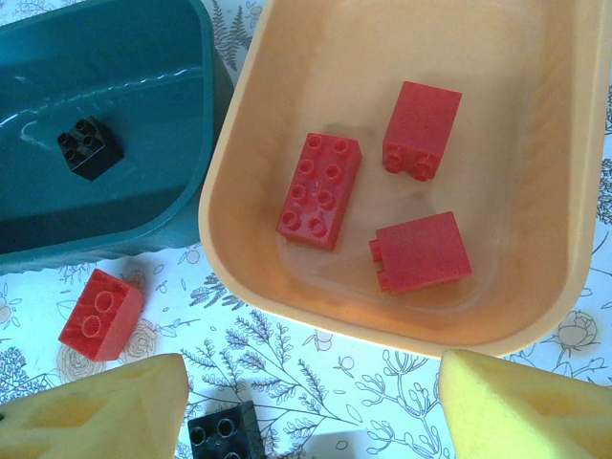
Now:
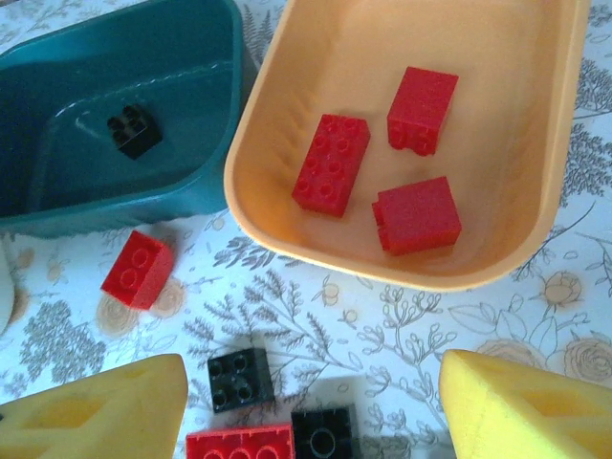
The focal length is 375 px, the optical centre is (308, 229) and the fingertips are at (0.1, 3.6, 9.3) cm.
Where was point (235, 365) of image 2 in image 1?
[220, 430]
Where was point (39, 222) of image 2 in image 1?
out of view
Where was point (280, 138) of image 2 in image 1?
[261, 164]
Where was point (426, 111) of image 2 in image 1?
[426, 133]
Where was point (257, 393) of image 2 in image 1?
[246, 456]
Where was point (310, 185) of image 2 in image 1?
[297, 218]
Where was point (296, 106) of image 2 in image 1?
[279, 125]
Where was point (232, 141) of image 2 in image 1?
[207, 173]
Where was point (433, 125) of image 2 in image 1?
[435, 150]
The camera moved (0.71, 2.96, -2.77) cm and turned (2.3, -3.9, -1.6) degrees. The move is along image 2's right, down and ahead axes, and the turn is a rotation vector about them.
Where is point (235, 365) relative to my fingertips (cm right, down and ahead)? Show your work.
In image 1: (220, 430)
Lens distortion: small
With the camera's turn undone = (220, 430) rotated by (-2.3, 3.9, 1.6) degrees = (239, 445)
Parallax in y = 445 − 365 = 80 px
Pixels from centre = 445 − 229 = 216 px
Depth = (focal length × move down − pixels from centre × move ahead) / parallax = (375 × 2.96 − 216 × (-2.77)) / 80 = (1110 − (-598.32)) / 80 = 1708.32 / 80 = 21.4 cm
Right of the camera = (x − centre x) × depth / focal length = (235 − 308) × 21.4 / 375 = -4.2 cm
Down from the camera = (y − centre y) × depth / focal length = (365 − 229) × 21.4 / 375 = 7.8 cm
From the fingertips = (right, down, depth) − fingertips = (-4.2, 7.8, 21.4) − (0.1, 3.6, 9.3) = (-4.3, 4.2, 12.1) cm
Would the fingertips close on that exact spot? no
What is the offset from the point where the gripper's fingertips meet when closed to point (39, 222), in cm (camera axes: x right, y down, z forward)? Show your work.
In image 1: out of view, so can't triangulate
Estimated depth ≈ 24.0 cm
Right of the camera ≈ -17.5 cm
Down from the camera ≈ -0.4 cm
From the fingertips = (right, down, depth) − fingertips = (-17.5, -0.4, 24.0) − (0.1, 3.6, 9.3) = (-17.6, -4.0, 14.7) cm
Would the fingertips close on that exact spot? no
